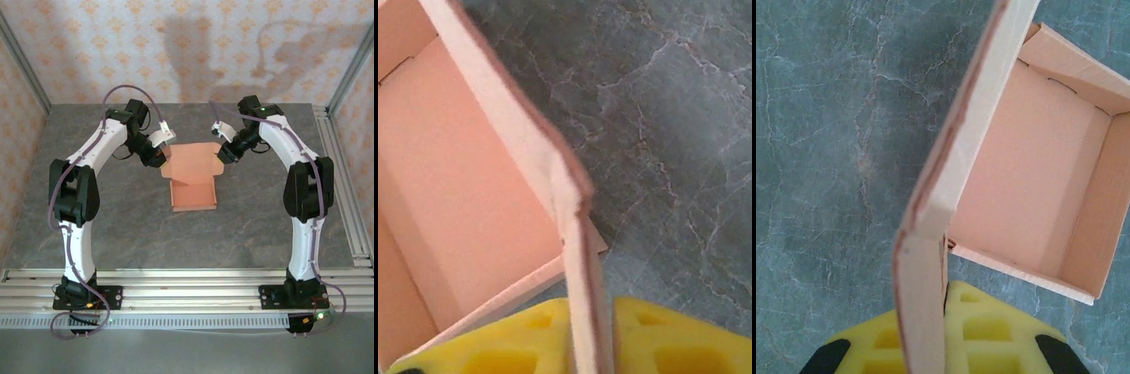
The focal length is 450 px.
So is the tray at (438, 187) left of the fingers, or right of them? left
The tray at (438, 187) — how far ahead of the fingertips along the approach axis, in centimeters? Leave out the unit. 13.2
